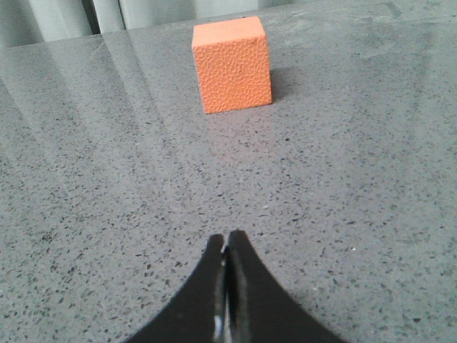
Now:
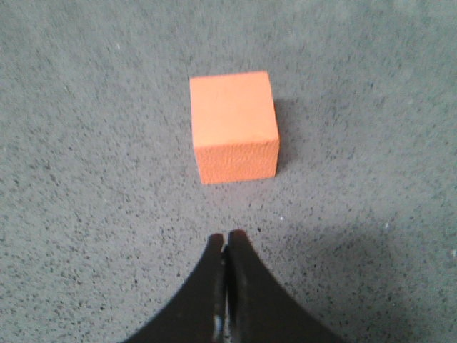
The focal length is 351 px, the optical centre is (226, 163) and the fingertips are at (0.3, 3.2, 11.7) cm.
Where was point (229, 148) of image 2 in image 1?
[223, 48]
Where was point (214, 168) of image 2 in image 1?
[213, 85]
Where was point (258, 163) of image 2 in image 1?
[252, 77]
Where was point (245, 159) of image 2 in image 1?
[240, 69]
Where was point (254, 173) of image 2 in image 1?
[251, 94]
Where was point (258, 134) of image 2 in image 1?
[246, 31]
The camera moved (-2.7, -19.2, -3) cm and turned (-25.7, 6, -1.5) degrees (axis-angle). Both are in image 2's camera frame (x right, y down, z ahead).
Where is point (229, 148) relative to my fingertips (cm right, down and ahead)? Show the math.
Same point in image 1: (223, 48)
Lens distortion: small
Corrected for the turn = (223, 48) rotated by (25.7, -6, 1.5) degrees = (185, -177)
Shift in y = -177 - 148 = -325 px
Pixels from centre = -177 - 163 = -340 px
Depth = (focal length * move down - pixels from centre * move ahead) / shift = (351 * (-19.2) - (-340) * (-3)) / (-325) = (-6739.2 - 1020) / (-325) = -7759.2 / (-325) = 23.9 cm
Right of the camera = (x - centre x) * depth / focal length = (229 - 226) * 23.9 / 351 = 0.2 cm
Down from the camera = (y - centre y) * depth / focal length = (148 - 163) * 23.9 / 351 = -1.0 cm
From the fingertips = (right, down, depth) - fingertips = (0.2, -1.0, 23.9) - (0.3, 3.2, 11.7) = (-0.1, -4.2, 12.2) cm
Would closing now pinch that exact spot? no
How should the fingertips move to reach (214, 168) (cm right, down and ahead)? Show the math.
Same point in image 1: (213, 85)
Lens distortion: small
Corrected for the turn = (213, 85) rotated by (25.7, -6, 1.5) degrees = (172, -117)
Shift in y = -117 - 168 = -285 px
Pixels from centre = -117 - 163 = -280 px
Depth = (focal length * move down - pixels from centre * move ahead) / shift = (351 * (-19.2) - (-280) * (-3)) / (-285) = (-6739.2 - 840) / (-285) = -7579.2 / (-285) = 26.6 cm
Right of the camera = (x - centre x) * depth / focal length = (214 - 226) * 26.6 / 351 = -0.9 cm
Down from the camera = (y - centre y) * depth / focal length = (168 - 163) * 26.6 / 351 = 0.4 cm
From the fingertips = (right, down, depth) - fingertips = (-0.9, 0.4, 26.6) - (0.3, 3.2, 11.7) = (-1.2, -2.8, 14.9) cm
Would closing now pinch that exact spot? no
